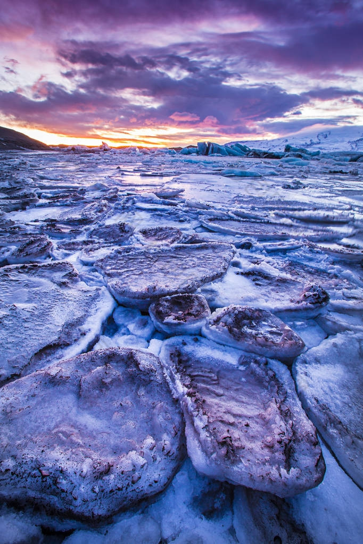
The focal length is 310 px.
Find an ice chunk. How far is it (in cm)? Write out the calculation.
Location: (243, 418)
Edge pixels: (168, 339), (308, 488)
Apparent size = √((308 - 168)² + (488 - 339)²) = 204 px
True size ≈ 75.0 cm
Depth = focal length × true size / apparent size = 310 × 75.0 / 204 = 114.0 cm
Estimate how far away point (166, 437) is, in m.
1.051
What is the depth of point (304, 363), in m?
1.400
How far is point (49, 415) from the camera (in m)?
1.086
